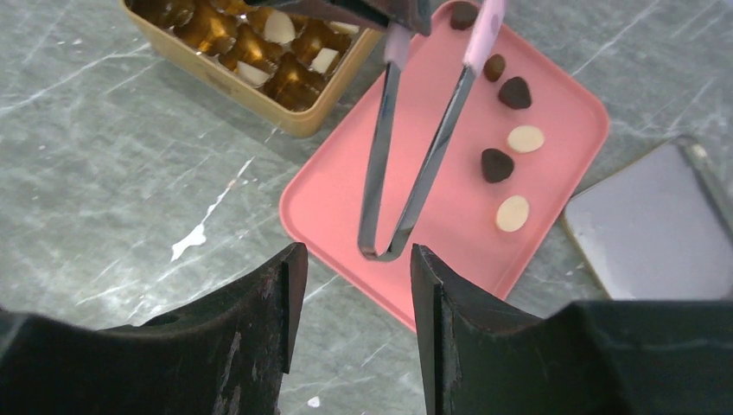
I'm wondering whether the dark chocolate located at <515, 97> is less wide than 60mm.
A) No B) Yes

B) Yes

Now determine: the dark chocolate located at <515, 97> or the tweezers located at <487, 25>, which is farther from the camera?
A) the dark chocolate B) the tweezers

A) the dark chocolate

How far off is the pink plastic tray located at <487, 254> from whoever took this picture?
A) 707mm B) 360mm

B) 360mm

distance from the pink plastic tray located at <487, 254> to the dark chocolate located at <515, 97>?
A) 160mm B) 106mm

A) 160mm

